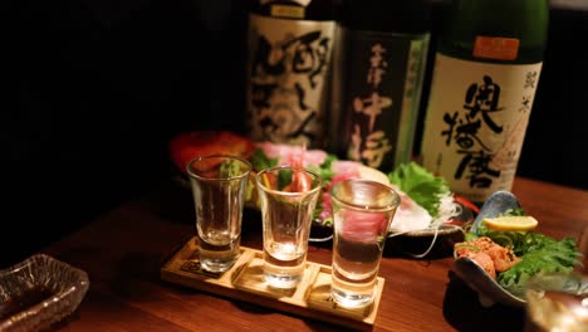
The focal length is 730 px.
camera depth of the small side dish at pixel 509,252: 61.8 cm.
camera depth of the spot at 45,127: 70.3 cm.
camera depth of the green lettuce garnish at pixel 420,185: 71.2 cm.
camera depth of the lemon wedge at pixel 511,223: 64.4 cm.
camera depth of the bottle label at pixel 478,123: 72.6 cm.
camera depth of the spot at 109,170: 78.7 cm.
